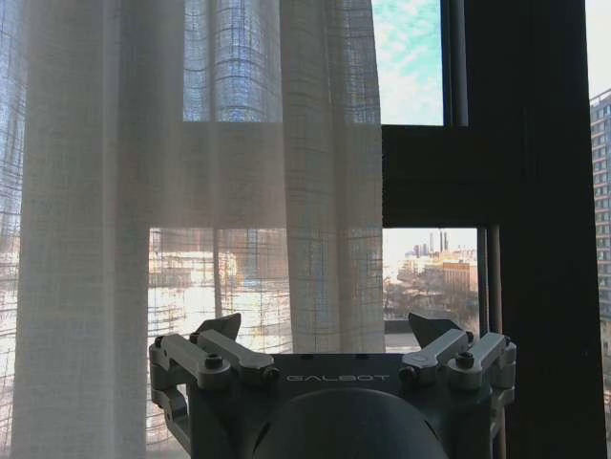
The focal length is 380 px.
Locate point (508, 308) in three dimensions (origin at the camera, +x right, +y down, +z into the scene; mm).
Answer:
(255, 94, 477)

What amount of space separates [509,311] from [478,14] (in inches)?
15.12

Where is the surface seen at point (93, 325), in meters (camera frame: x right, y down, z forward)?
(-0.211, 0.090, 0.371)

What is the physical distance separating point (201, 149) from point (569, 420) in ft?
1.80

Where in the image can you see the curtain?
(191, 191)

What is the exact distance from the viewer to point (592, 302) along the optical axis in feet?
1.57

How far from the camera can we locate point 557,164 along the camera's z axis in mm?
485

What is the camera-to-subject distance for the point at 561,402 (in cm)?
47.3

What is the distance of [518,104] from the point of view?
0.49 metres

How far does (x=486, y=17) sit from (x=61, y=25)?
49.7 centimetres

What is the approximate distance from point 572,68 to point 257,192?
17.53 inches

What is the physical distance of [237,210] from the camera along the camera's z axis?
386 mm

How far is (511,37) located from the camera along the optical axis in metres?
0.49

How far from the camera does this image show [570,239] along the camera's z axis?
0.48 m

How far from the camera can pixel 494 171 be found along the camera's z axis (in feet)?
1.58
